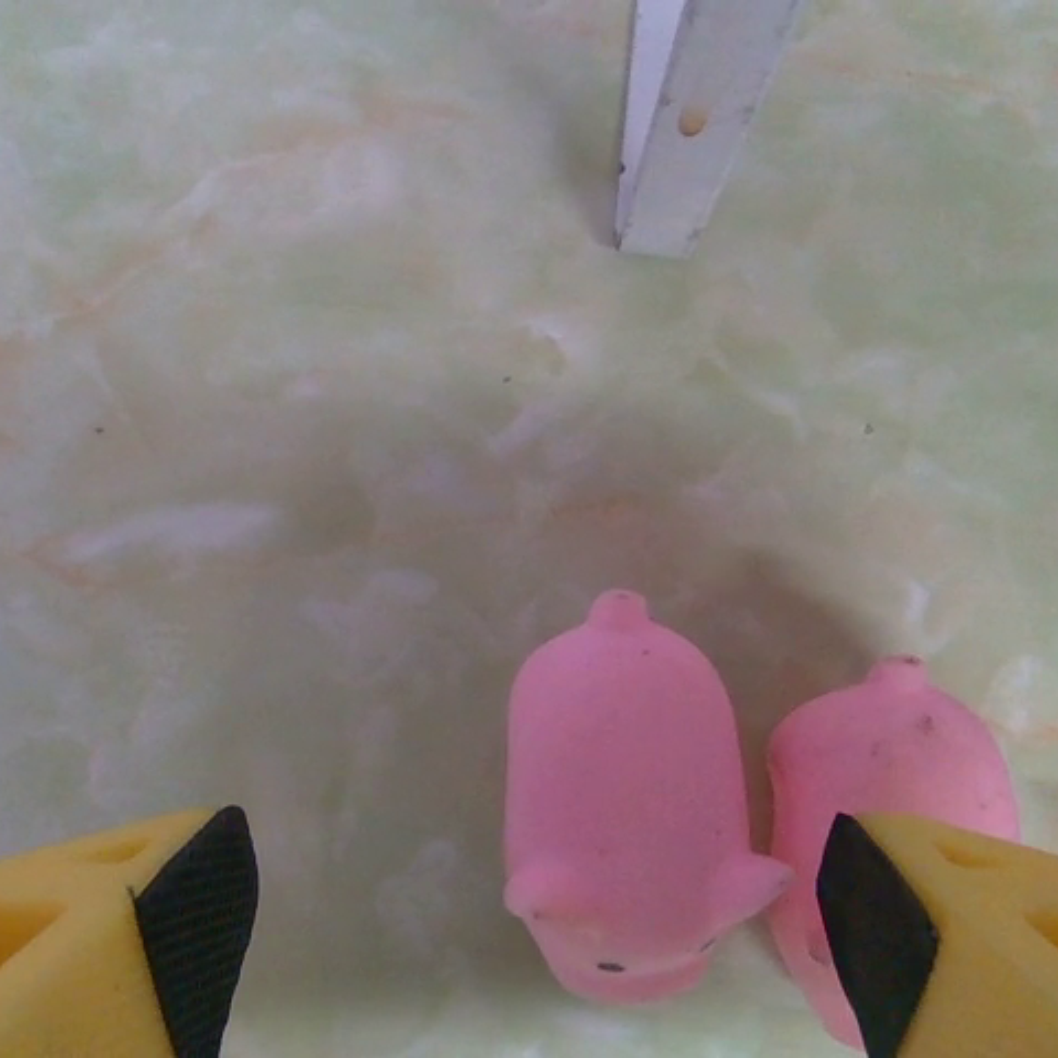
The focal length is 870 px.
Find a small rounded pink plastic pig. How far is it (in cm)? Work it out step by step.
Position in the image: (631, 860)
Endpoints: (560, 637), (682, 991)
Apparent size = √((682 - 560)² + (991 - 637)²) = 374 px
Physical size ≈ 4.5 cm
Distance = focal length · physical size / apparent size = 870 · 4.5 / 374 = 10.5 cm
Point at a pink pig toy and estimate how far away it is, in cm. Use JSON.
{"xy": [887, 743], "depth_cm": 10.3}
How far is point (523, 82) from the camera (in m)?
0.144
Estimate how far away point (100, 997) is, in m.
0.064
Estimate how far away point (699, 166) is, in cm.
11.2
